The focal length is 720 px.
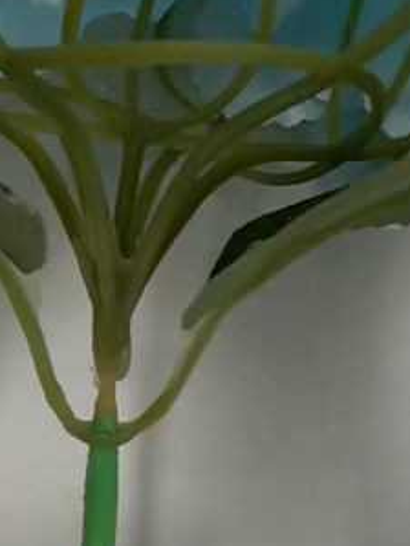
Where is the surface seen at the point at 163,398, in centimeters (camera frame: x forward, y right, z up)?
(13.1, -0.8, -2.3)

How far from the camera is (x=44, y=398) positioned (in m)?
0.126

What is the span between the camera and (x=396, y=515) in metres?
0.149

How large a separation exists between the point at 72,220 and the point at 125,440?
43mm

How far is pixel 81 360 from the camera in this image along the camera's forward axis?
12.6cm

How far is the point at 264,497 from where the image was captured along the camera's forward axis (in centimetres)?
14.0

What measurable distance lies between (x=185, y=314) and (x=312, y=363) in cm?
2.7

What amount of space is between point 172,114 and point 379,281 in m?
0.054

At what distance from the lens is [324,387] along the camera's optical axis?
13.9 cm

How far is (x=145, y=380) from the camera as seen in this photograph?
0.426ft

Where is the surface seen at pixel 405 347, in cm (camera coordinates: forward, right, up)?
(14.2, 3.8, -1.4)

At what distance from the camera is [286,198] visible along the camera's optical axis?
0.131 metres

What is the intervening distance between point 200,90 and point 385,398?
72mm

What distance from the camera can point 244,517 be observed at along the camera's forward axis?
0.459ft

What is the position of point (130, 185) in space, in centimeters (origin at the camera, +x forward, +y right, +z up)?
(11.0, -1.1, 1.3)

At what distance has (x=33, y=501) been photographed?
129mm
